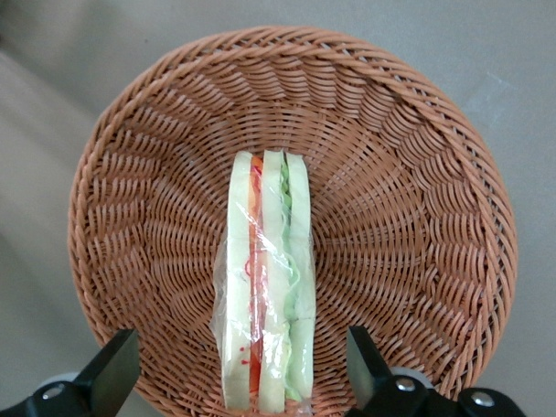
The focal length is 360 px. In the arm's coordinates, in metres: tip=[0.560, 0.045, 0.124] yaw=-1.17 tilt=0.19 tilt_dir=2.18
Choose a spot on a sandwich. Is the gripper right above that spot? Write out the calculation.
Sandwich: at (269, 289)
Going straight down, the gripper lands at: (247, 299)
Gap right in the picture ≈ 0.010 m
Gap up in the picture ≈ 0.005 m
Picture right, in the arm's axes = (cos(yaw), sin(yaw)) = (cos(-1.17), sin(-1.17)) = (0.390, -0.921)
Picture up, in the arm's axes = (-sin(yaw), cos(yaw)) = (0.921, 0.390)
Move = gap right × picture right + gap up × picture up = 0.010 × (0.390, -0.921) + 0.005 × (0.921, 0.390) = (0.009, -0.007) m
New position = tip + move = (0.560, 0.045) + (0.009, -0.007) = (0.569, 0.038) m
Distance to move = √(0.009² + (-0.007)²) = 0.011 m
Lined up (within 0.02 m)? 0.011 < 0.02, so yes
